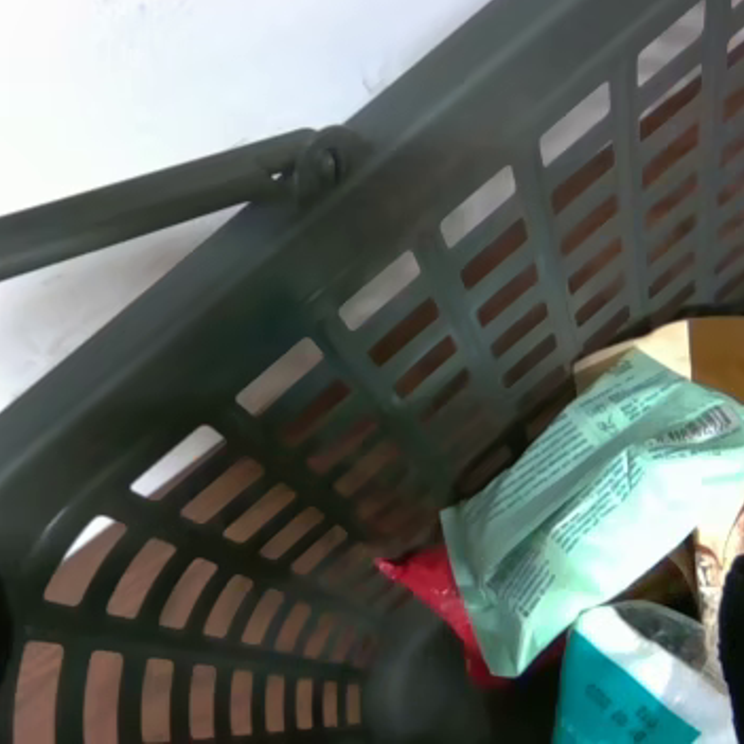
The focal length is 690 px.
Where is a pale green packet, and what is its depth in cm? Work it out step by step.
Position in the image: (651, 456)
Endpoints: (463, 593), (730, 399)
Apparent span = sqrt((730 - 463)^2 + (593 - 399)^2) = 330 px
True span: about 11.6 cm
Depth = focal length * true span / apparent span = 690 * 11.6 / 330 = 24.3 cm
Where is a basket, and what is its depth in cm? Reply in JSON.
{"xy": [590, 189], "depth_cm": 20.9}
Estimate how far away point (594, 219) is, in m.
0.219
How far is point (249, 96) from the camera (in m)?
0.309
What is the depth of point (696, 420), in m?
0.233
